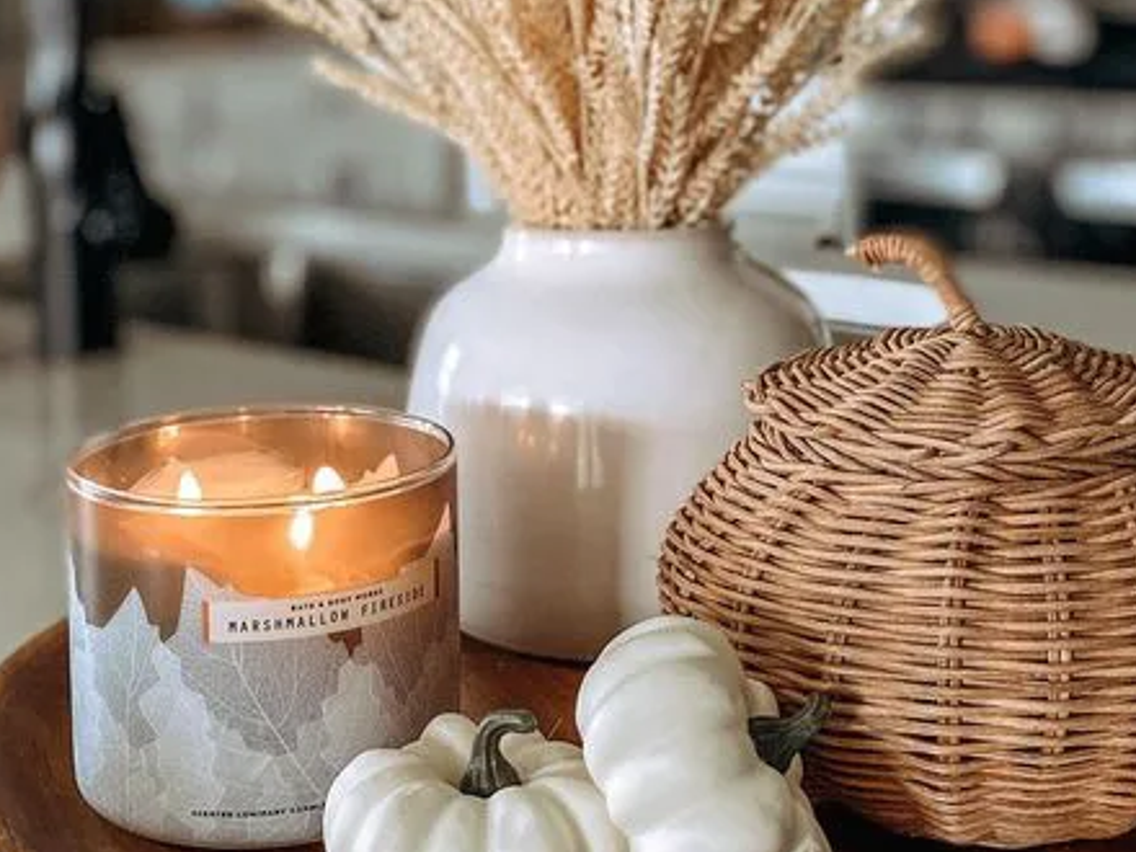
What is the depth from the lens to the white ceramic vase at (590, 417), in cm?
63.5
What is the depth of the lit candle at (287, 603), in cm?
50.6
